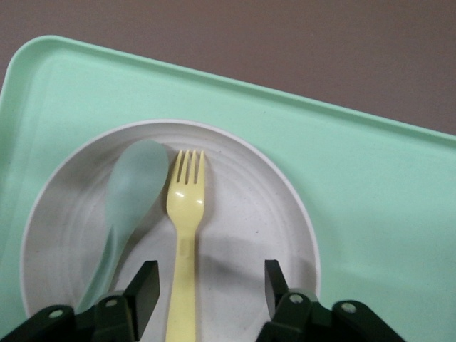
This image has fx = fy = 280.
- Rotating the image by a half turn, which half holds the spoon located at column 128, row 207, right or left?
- Right
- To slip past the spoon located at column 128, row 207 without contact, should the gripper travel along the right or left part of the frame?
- Right
